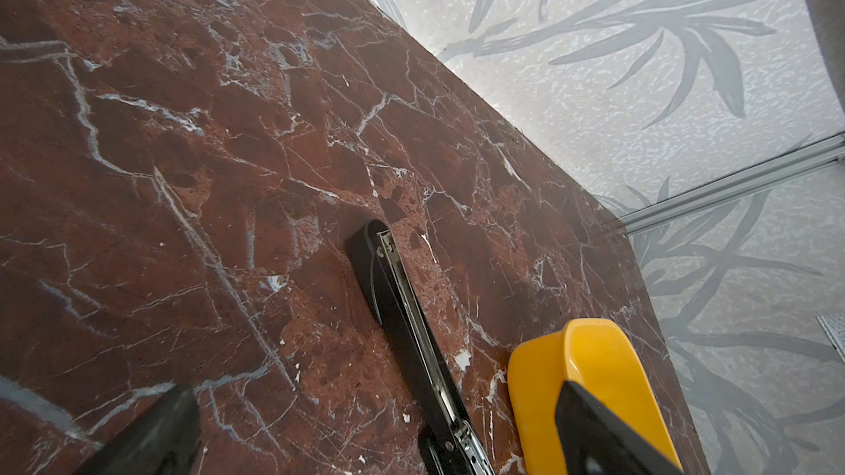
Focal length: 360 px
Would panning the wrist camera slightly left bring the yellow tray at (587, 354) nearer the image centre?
no
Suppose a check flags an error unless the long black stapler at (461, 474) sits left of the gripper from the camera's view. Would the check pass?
no
